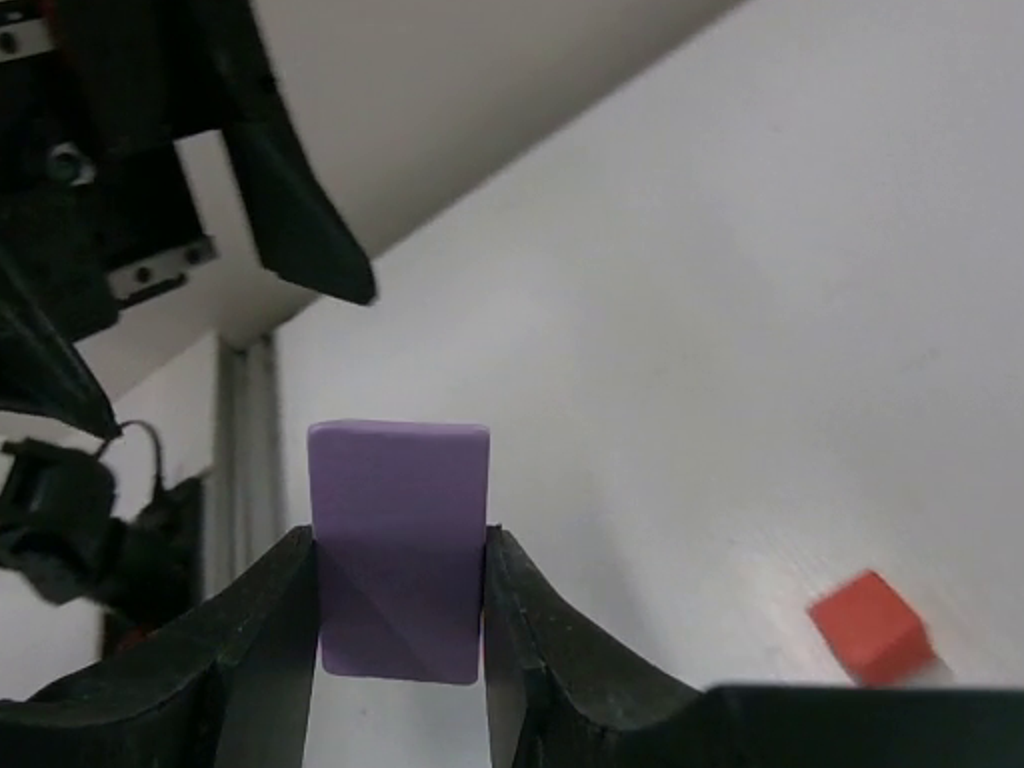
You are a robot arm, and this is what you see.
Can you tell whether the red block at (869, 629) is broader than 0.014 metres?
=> Yes.
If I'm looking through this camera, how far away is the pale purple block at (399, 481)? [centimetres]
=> I'd say 13.5 centimetres.
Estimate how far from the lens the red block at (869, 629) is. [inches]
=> That's 11.6 inches.
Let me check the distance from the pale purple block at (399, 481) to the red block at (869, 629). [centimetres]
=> 24.2 centimetres
